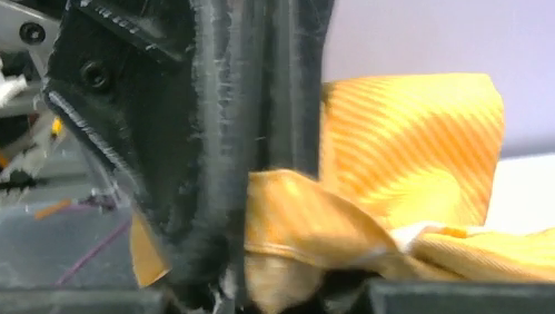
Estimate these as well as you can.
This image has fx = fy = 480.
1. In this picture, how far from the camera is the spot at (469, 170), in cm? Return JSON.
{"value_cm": 10.9}
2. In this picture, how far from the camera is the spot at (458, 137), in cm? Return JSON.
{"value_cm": 10.9}
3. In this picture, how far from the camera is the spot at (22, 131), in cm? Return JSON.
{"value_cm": 140.0}
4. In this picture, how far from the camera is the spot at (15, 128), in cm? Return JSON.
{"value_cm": 139.4}
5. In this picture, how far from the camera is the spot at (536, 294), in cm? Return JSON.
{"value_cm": 3.3}
